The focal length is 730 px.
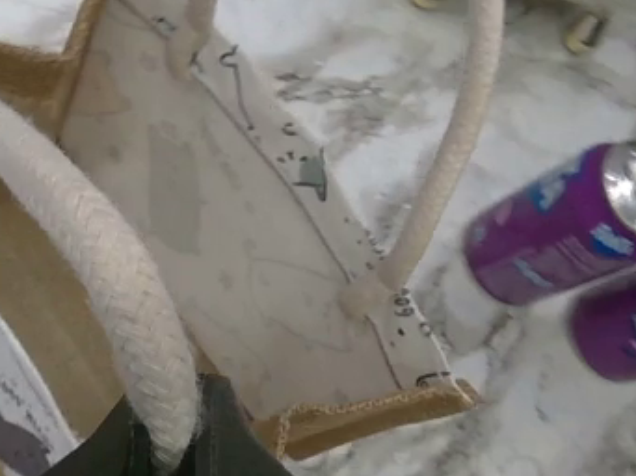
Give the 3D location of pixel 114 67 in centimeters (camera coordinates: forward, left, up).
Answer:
(29.5, 8.3, 6.9)

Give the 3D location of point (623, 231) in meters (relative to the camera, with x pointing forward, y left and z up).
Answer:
(0.372, -0.145, 0.002)

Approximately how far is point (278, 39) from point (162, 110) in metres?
0.197

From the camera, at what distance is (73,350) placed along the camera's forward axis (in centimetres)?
32.8

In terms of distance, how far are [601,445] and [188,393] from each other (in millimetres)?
419

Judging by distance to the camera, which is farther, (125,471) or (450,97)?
(450,97)

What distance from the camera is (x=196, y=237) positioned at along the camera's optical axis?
0.995 feet

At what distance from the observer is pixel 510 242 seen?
425 millimetres

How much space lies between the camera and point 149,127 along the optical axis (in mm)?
297

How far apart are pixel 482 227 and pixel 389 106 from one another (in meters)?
0.100

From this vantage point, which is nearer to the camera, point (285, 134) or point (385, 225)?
point (285, 134)

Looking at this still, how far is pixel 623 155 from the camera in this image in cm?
38.3

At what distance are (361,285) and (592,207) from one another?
0.555 feet

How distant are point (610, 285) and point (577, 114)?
0.145 meters

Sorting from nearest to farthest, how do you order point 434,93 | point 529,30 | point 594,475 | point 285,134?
1. point 285,134
2. point 594,475
3. point 434,93
4. point 529,30

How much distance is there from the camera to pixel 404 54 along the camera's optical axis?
50.5cm

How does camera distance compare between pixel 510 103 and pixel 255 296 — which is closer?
pixel 255 296

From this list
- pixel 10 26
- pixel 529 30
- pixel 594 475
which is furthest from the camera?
pixel 529 30

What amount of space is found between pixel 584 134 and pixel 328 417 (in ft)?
1.227

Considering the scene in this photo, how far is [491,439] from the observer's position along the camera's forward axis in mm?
435

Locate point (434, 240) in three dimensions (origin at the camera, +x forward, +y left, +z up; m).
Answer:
(0.465, -0.070, -0.003)

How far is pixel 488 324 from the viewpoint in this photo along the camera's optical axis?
0.460 metres

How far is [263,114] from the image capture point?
264mm
